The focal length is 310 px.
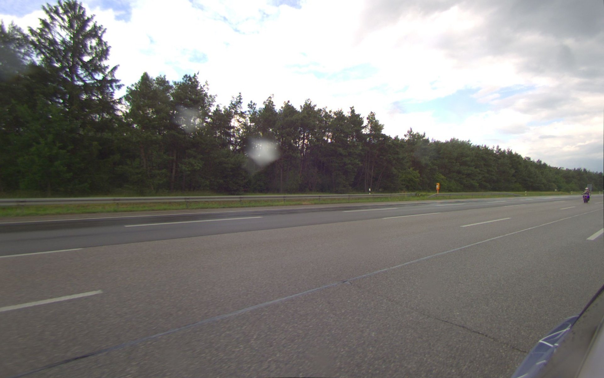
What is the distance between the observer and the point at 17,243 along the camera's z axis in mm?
7741

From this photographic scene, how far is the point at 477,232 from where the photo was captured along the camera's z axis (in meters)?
10.3

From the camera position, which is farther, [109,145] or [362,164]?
[362,164]

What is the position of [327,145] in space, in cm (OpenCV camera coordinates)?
(428, -559, 4577)

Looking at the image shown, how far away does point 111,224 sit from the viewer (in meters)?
11.6

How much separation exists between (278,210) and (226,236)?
9.41 metres

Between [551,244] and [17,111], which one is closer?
[551,244]

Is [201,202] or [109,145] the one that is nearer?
[201,202]

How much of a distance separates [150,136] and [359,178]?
40.4 meters

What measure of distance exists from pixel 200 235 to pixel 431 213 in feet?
43.7

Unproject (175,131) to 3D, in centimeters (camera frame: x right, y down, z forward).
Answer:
(-1156, -492, 2951)

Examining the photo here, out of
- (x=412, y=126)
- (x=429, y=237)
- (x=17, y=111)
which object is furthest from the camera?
(x=412, y=126)

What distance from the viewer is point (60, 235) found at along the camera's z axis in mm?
8784

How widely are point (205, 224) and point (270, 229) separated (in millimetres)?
2633

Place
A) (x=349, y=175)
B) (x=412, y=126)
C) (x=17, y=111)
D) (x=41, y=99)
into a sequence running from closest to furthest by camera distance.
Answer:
(x=17, y=111)
(x=41, y=99)
(x=349, y=175)
(x=412, y=126)

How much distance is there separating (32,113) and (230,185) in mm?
17218

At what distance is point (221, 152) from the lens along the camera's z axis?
112 ft

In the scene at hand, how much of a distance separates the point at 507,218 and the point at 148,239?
15434 millimetres

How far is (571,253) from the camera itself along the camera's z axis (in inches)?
282

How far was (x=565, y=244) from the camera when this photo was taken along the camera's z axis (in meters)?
8.21

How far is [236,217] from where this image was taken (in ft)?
46.7

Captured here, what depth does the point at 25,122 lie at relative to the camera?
916 inches

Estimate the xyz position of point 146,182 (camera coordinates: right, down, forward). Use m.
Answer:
(-13.16, -0.25, 27.14)
